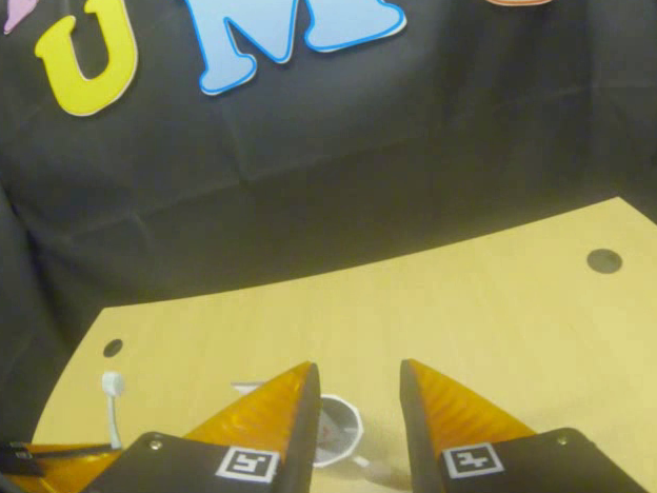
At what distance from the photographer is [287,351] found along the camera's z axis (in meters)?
0.408

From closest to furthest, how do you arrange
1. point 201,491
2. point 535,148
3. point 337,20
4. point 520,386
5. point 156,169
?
point 201,491 < point 520,386 < point 337,20 < point 535,148 < point 156,169

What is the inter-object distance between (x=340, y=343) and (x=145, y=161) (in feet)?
1.580

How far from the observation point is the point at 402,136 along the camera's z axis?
1.525ft

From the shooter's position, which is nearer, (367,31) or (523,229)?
(367,31)

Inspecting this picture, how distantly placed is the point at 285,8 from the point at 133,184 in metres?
0.440

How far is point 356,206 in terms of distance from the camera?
536 mm

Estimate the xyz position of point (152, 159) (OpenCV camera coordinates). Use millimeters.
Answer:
(-315, -174, 542)

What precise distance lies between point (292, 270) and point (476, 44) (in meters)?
0.515

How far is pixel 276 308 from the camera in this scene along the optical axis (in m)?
0.492

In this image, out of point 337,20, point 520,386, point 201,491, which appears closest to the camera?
point 201,491

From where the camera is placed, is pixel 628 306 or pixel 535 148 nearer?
pixel 628 306

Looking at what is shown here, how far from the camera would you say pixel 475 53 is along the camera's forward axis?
0.379 meters

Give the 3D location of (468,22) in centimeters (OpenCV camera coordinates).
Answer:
(18.5, -34.9, 35.3)

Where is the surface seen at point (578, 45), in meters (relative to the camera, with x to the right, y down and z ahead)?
(0.383, -0.359, 0.346)

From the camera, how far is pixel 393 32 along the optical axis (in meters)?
0.376

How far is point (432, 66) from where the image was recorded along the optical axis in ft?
1.309

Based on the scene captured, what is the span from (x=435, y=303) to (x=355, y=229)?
207mm

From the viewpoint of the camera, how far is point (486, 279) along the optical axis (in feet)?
1.350

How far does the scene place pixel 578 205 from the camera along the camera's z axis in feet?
1.643

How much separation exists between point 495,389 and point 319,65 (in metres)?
0.494

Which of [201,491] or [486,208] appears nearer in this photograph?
[201,491]

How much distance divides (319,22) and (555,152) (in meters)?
0.423
